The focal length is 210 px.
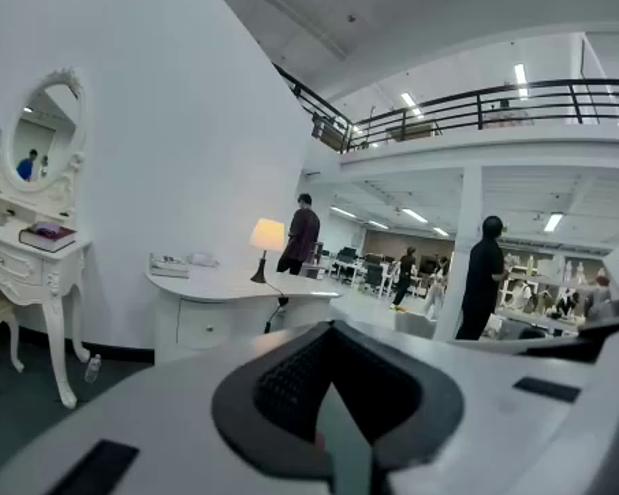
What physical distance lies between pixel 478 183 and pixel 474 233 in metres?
0.606

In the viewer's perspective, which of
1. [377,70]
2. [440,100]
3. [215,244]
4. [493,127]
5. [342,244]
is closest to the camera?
[215,244]

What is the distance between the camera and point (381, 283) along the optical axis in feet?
18.758

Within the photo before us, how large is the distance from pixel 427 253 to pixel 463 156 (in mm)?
4035

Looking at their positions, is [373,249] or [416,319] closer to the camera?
[416,319]

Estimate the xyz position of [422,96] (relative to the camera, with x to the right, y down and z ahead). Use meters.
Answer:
(2.613, -3.454, 3.605)

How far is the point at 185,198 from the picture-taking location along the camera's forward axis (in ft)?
3.841

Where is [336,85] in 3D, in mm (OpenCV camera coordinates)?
(598, -3758, 3912)

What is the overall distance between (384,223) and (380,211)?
697 mm

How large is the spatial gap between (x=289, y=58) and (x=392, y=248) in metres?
6.077

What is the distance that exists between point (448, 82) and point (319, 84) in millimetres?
3076

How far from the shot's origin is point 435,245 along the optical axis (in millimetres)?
5479

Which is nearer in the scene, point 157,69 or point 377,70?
point 157,69

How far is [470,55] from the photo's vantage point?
88.66 inches

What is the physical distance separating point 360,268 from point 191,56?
5.972 meters

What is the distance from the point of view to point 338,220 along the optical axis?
5.727 meters

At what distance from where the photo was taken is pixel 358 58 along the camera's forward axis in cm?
337.6

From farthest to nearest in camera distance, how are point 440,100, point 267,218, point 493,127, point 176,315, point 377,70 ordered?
point 377,70
point 440,100
point 493,127
point 267,218
point 176,315

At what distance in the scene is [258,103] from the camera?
1.294 m

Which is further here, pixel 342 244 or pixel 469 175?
pixel 342 244

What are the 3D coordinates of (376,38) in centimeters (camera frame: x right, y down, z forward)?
(135.9, -434.7, 291.7)

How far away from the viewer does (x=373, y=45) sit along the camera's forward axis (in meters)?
3.042

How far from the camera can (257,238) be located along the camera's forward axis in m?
1.143
